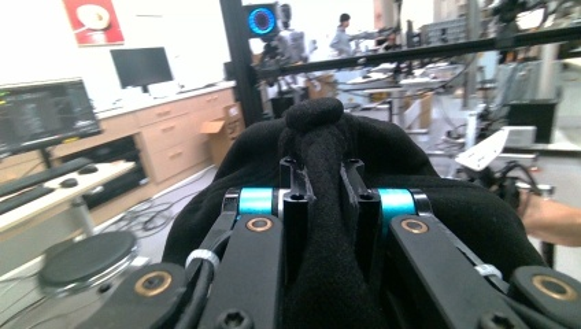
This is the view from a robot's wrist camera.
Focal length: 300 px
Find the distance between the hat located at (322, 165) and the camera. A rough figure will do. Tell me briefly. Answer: The range from the camera to the hat located at (322, 165) is 11 cm.
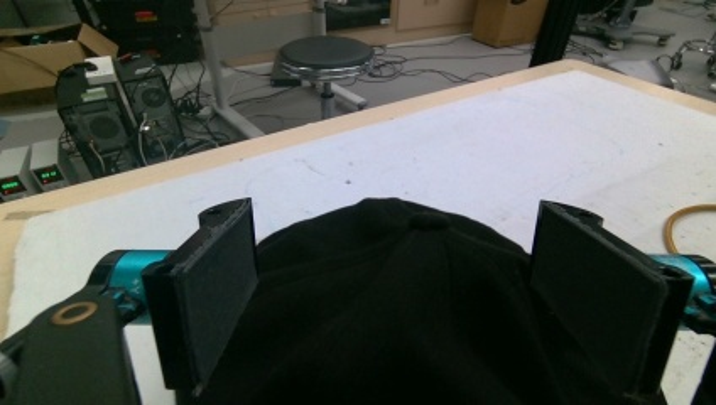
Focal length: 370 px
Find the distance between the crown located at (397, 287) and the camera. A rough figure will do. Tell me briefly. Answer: The range from the camera to the crown located at (397, 287) is 13 cm.
